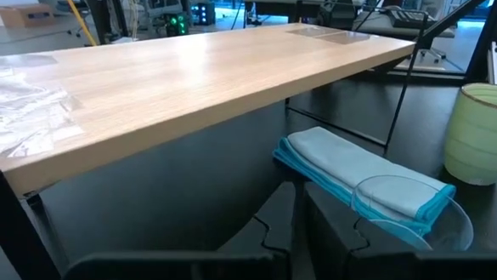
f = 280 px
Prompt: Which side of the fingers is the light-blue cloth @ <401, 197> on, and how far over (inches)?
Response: right 4.7in

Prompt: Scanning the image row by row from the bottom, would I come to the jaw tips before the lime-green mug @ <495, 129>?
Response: yes

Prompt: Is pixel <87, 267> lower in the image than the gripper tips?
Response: yes

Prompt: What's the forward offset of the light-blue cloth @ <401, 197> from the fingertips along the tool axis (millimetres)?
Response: 151mm

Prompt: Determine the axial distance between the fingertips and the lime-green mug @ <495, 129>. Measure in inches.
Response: 7.3in

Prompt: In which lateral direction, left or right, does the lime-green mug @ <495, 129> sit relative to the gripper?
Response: right

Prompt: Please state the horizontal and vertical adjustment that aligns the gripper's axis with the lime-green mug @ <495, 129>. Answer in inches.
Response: right 8.9in and down 1.0in

